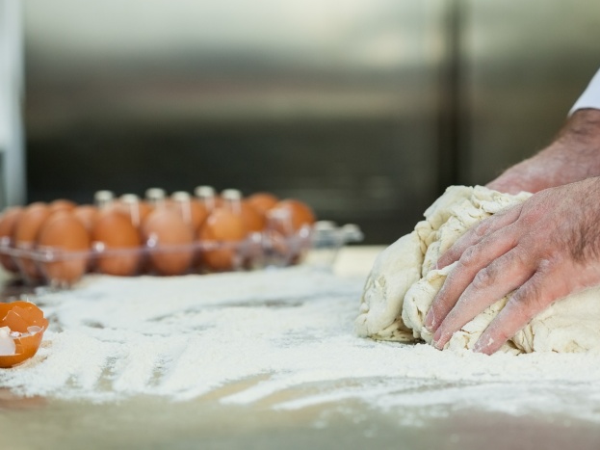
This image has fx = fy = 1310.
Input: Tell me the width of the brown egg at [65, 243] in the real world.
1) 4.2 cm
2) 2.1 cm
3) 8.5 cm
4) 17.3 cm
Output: 1)
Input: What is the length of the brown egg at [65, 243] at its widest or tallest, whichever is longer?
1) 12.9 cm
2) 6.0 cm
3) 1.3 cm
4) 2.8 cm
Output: 2)
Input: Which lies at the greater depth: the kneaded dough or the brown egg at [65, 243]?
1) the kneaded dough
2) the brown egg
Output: 2)
